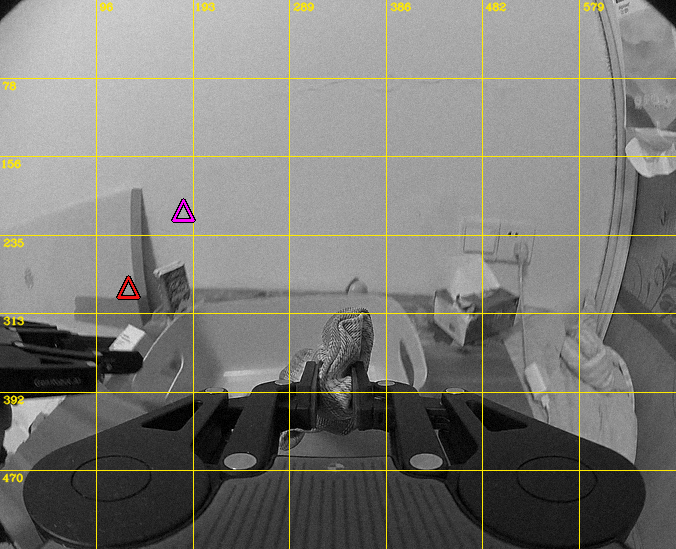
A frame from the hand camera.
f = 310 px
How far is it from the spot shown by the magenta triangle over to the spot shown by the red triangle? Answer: 263 mm
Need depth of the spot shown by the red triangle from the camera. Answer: 734 mm
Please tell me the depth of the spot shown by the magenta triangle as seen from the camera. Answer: 718 mm
